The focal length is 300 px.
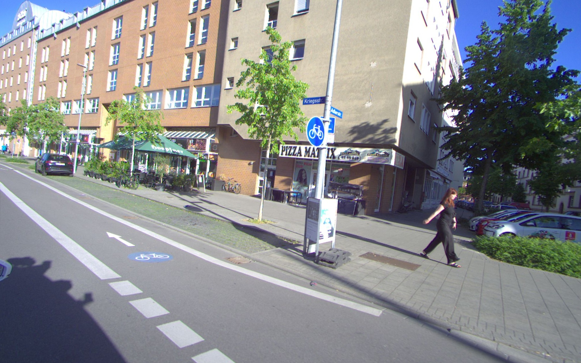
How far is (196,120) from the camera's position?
24.3 metres

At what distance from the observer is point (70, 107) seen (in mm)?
39484

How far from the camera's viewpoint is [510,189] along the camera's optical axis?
7186 centimetres

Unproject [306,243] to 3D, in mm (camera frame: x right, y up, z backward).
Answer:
(321, -1156, -6719)

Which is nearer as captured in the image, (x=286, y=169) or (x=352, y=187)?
(x=352, y=187)

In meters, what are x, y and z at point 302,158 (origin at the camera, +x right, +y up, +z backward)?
(0.63, 1.76, -17.91)

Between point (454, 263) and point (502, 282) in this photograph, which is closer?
point (502, 282)

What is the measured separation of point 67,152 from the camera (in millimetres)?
41148

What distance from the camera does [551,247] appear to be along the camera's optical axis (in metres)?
8.17

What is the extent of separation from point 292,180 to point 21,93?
56605 millimetres

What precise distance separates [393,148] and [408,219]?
4650mm

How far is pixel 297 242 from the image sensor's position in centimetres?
804

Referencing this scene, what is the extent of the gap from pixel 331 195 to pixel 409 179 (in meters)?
12.3

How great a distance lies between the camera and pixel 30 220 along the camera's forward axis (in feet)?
24.0

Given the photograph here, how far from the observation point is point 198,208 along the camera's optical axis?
1268 centimetres

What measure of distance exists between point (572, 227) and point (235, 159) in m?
19.1

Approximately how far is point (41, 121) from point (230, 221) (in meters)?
24.4

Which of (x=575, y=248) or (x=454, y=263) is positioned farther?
(x=575, y=248)

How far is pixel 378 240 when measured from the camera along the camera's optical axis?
9254 mm

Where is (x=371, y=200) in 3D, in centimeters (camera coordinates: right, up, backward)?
(458, -58, -1724)

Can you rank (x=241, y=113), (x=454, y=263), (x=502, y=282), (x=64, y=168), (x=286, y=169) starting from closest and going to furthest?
1. (x=502, y=282)
2. (x=454, y=263)
3. (x=241, y=113)
4. (x=286, y=169)
5. (x=64, y=168)

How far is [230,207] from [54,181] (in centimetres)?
1332

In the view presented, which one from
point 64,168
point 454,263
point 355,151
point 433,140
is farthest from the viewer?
point 433,140
